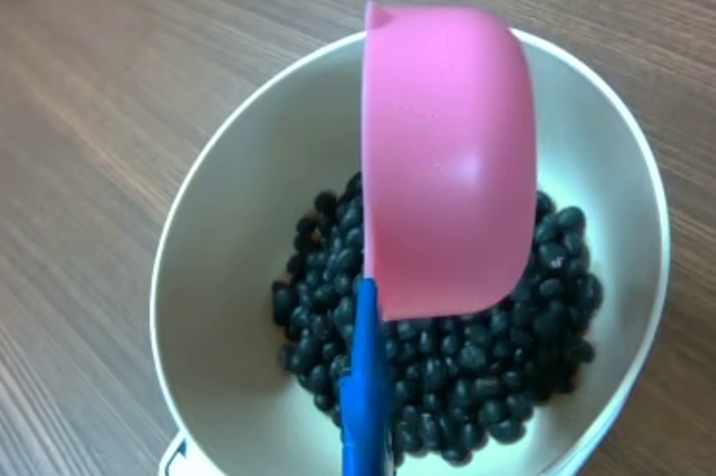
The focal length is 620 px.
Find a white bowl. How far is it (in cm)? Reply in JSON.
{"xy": [281, 154], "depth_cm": 24.7}
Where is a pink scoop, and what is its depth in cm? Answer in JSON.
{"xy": [448, 129], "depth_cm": 12.0}
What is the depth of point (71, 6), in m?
0.478
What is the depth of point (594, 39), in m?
0.300
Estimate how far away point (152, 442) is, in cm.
32.8
